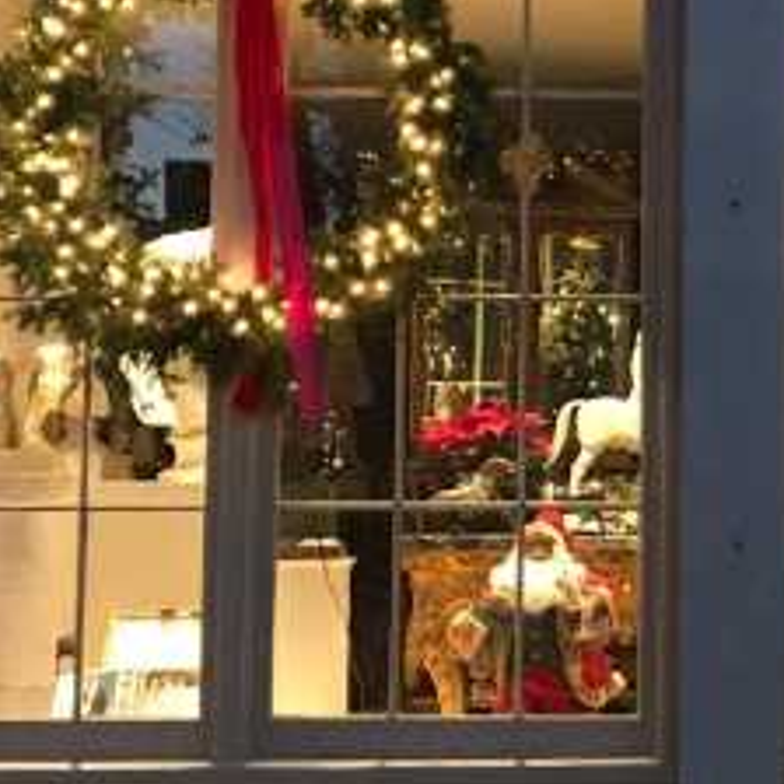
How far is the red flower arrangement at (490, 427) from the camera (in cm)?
774.2
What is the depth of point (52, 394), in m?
7.754
